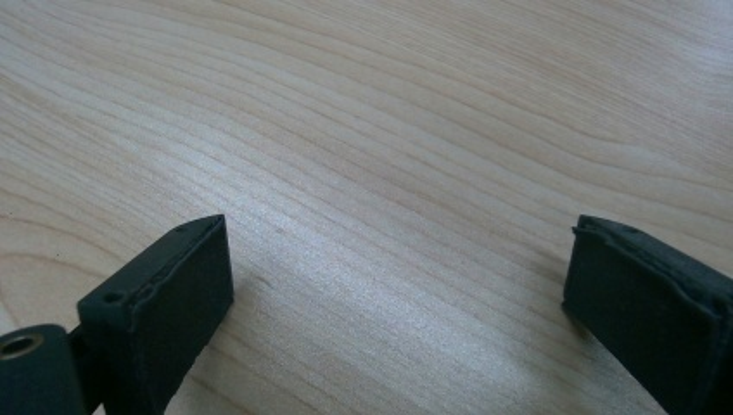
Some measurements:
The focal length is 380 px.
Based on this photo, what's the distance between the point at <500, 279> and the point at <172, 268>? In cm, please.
8.0 centimetres
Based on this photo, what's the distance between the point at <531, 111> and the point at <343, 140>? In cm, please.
6.5 centimetres
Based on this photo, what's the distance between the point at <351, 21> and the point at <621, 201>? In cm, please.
11.6 centimetres
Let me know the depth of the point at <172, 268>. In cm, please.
6.4 centimetres
